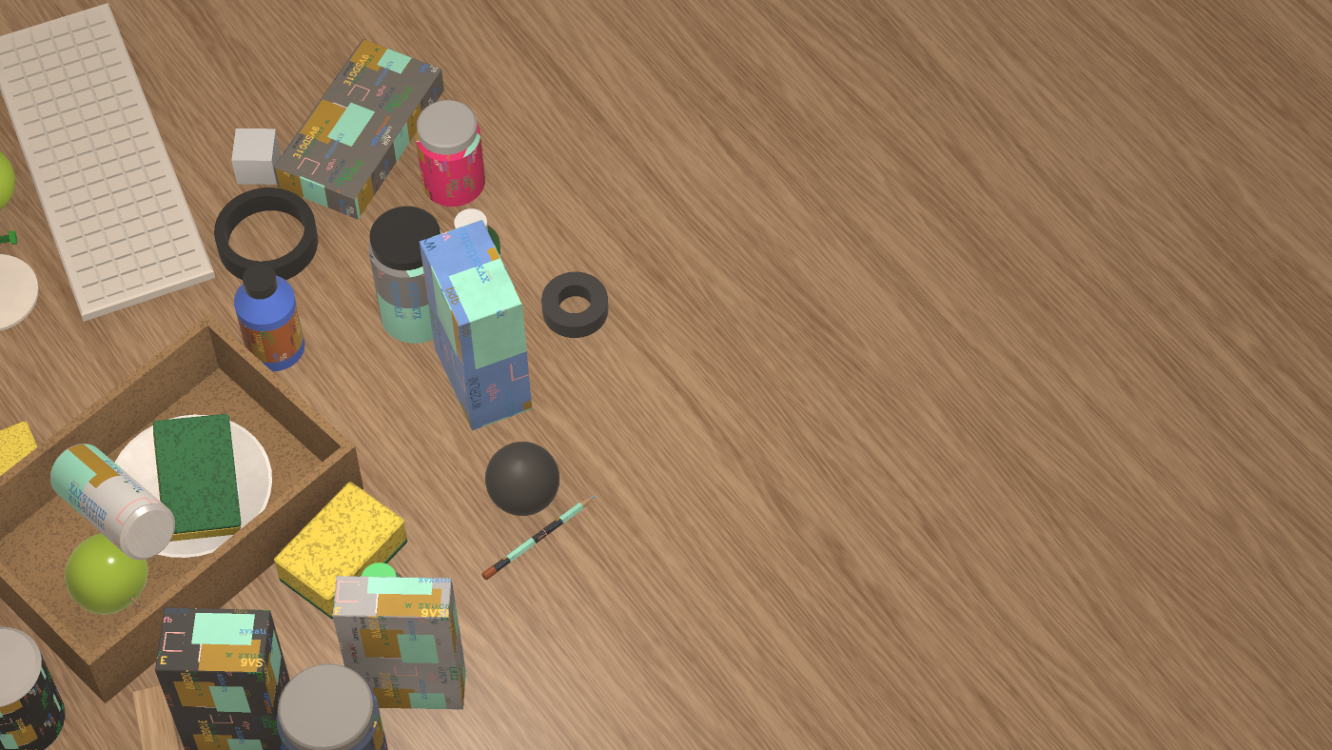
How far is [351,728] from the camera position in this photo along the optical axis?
218.1 centimetres

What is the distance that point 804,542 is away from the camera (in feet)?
7.915

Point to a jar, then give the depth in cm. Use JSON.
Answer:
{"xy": [450, 153], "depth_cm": 253.7}

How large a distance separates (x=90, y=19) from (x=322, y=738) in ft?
2.947

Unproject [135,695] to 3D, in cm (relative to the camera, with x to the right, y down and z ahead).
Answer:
(-45.4, 27.4, 230.8)

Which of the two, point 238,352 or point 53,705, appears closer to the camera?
point 53,705

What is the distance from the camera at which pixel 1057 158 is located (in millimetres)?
2639

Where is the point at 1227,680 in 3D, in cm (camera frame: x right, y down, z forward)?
(48.7, 26.5, 233.8)

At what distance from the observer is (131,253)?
2568 millimetres

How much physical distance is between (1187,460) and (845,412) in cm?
31.4

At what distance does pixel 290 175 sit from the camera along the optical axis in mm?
2594

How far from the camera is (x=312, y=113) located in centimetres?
263.0

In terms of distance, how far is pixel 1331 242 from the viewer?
258.4 cm

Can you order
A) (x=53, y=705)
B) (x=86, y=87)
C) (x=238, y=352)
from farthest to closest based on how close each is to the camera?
(x=86, y=87)
(x=238, y=352)
(x=53, y=705)

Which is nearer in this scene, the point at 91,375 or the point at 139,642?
the point at 139,642

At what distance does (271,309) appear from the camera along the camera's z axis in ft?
8.009

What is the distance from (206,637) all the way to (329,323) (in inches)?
17.46

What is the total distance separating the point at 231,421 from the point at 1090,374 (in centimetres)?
79.6
